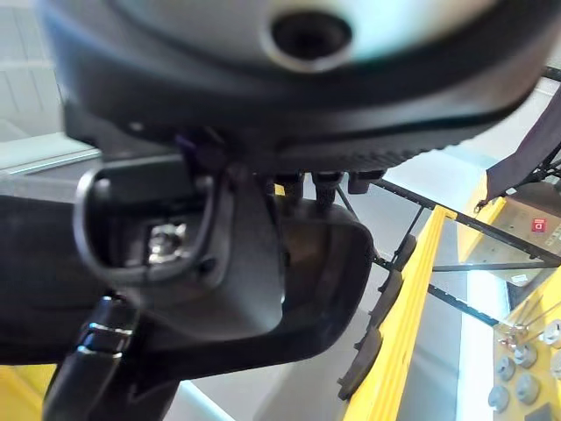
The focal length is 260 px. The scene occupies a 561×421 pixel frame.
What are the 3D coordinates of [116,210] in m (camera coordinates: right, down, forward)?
(-0.039, -0.001, 0.062)

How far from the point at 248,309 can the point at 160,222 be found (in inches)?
1.56

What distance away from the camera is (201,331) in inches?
3.22

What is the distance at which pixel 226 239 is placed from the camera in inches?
2.61

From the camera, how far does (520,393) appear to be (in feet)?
2.921

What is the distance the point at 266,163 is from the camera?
0.221 ft

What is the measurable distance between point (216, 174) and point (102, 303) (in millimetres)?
167

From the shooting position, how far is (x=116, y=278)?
60 millimetres

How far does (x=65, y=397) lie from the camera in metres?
0.143

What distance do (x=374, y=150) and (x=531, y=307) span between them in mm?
1508

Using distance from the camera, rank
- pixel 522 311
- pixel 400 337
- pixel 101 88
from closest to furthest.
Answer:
pixel 101 88, pixel 400 337, pixel 522 311

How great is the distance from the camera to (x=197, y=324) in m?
0.078

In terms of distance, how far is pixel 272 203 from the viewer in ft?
0.319

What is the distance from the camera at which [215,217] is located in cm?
6.2

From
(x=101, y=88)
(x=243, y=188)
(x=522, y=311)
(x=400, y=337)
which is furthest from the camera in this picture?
(x=522, y=311)

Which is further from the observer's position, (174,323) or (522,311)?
(522,311)

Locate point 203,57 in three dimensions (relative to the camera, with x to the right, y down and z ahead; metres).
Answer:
(-0.014, -0.027, 0.045)

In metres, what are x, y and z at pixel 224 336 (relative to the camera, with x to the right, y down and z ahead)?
(-0.021, 0.041, 0.091)

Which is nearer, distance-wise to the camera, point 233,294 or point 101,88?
point 101,88

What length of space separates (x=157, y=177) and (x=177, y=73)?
2.3 cm

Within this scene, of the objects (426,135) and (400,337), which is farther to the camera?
(400,337)

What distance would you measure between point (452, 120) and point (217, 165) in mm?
52

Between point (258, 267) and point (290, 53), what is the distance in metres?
0.061
